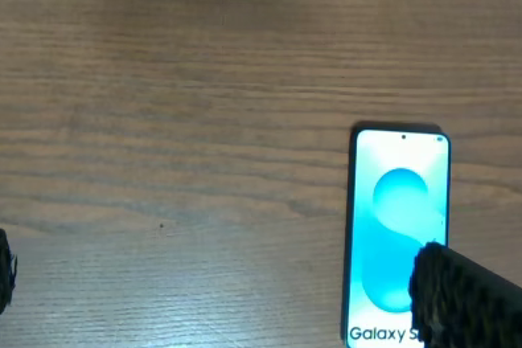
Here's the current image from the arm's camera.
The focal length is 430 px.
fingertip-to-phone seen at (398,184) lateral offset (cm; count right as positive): +13.4
